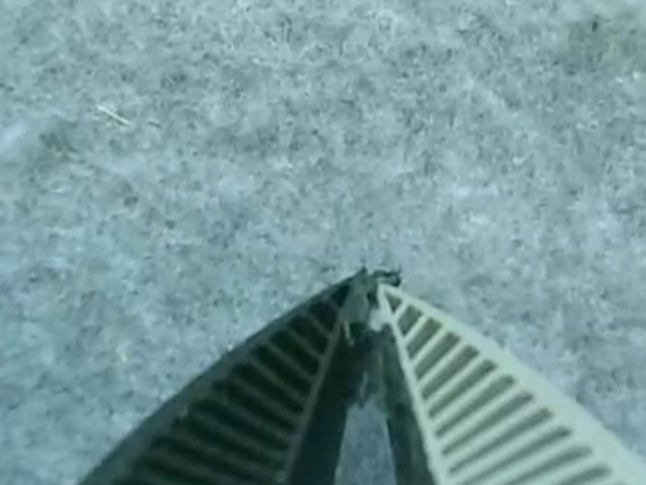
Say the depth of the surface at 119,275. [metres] It's 0.147 m away.
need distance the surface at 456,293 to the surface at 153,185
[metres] Estimated: 0.057 m.
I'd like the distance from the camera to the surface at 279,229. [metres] It's about 0.144 m away.
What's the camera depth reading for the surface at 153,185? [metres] About 0.147 m from the camera.
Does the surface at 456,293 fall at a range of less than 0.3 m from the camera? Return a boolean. True
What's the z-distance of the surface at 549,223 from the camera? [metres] It's roughly 0.137 m from the lens.
